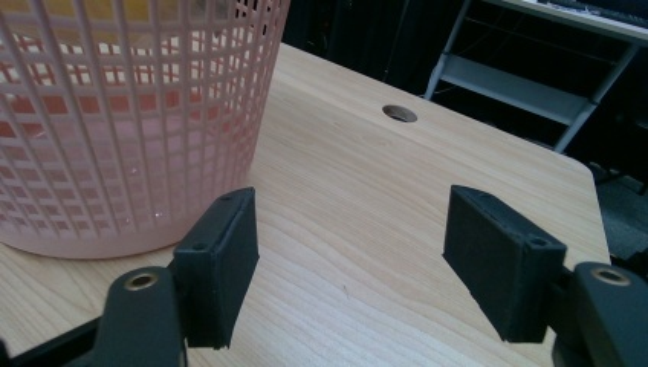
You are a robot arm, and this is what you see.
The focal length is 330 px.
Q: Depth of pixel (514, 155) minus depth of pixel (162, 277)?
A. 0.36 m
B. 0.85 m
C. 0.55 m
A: A
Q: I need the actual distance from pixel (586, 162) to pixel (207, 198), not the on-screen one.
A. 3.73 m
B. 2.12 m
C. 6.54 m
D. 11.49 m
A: B
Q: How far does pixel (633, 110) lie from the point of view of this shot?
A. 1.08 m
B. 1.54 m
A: B
